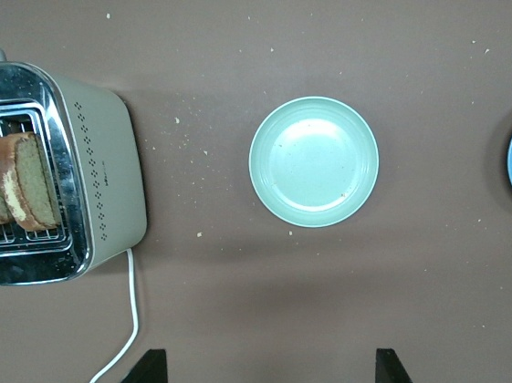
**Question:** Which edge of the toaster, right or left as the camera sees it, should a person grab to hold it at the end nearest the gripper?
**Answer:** Right

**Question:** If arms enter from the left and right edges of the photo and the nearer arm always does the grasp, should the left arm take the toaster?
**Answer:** Yes

